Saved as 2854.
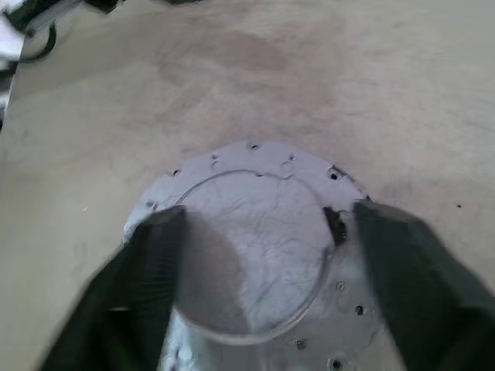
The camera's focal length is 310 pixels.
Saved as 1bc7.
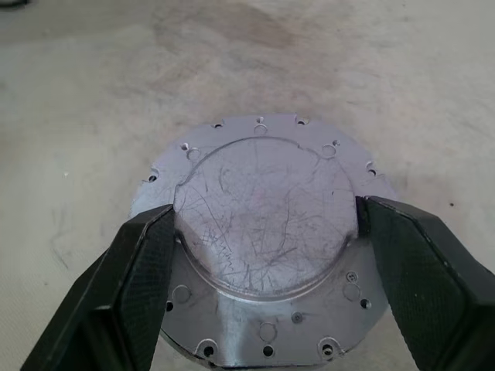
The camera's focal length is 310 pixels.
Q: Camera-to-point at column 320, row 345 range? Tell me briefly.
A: About 8.2 cm from the camera.
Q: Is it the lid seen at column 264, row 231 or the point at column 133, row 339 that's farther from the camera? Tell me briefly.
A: That's the lid seen at column 264, row 231.
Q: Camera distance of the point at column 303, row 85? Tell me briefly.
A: The depth is 18.7 cm.
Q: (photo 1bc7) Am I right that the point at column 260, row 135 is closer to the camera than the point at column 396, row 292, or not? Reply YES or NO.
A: NO
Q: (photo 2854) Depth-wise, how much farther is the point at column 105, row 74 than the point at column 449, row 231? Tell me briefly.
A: The point at column 105, row 74 is farther by 10.8 cm.
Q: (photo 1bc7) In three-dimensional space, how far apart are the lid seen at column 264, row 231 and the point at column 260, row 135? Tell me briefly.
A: Estimated: 3.9 cm.
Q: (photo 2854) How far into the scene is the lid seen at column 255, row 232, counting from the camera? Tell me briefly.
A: 9.9 cm from the camera.
